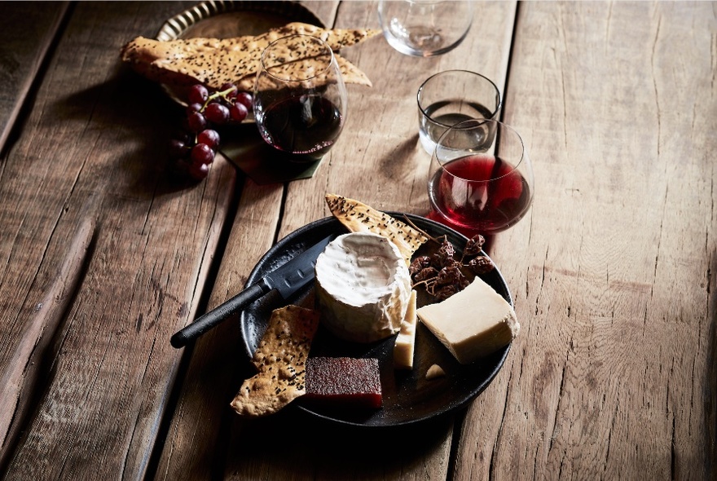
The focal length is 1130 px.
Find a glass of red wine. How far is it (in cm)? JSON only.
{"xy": [300, 97], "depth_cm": 117.0}
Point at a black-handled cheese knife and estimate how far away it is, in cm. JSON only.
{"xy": [256, 291], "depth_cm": 104.6}
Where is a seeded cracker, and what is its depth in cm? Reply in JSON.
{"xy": [230, 56], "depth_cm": 125.5}
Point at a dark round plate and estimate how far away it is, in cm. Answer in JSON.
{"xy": [394, 383], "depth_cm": 102.2}
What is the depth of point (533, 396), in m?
1.04
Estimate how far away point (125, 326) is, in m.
1.09
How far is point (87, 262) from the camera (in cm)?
114.8
